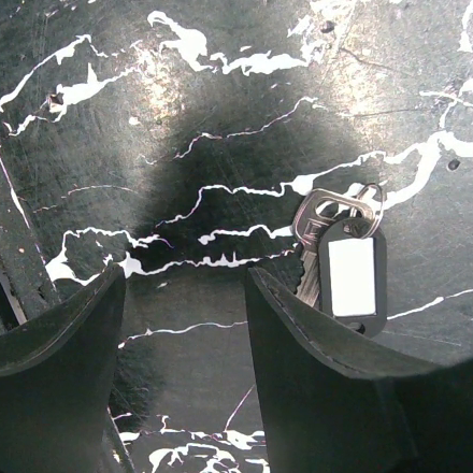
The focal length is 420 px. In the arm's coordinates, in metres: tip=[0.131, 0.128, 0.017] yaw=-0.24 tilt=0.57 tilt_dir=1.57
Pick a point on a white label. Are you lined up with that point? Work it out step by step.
White label: at (352, 255)
Where the gripper would land: (187, 269)
Gap right in the picture ≈ 0.056 m
Gap up in the picture ≈ 0.012 m
Picture right, in the arm's axes = (cos(yaw), sin(yaw)) = (cos(-0.24), sin(-0.24)) = (0.971, -0.238)
Picture up, in the arm's axes = (-sin(yaw), cos(yaw)) = (0.238, 0.971)
Move = gap right · picture right + gap up · picture up = 0.056 · (0.971, -0.238) + 0.012 · (0.238, 0.971) = (0.057, -0.002) m
Target = tip + move = (0.131, 0.128) + (0.057, -0.002) = (0.188, 0.126) m
Length of the move = √(0.057² + (-0.002)²) = 0.057 m
Lined up (within 0.02 m)? 0.057 ≥ 0.02, so no
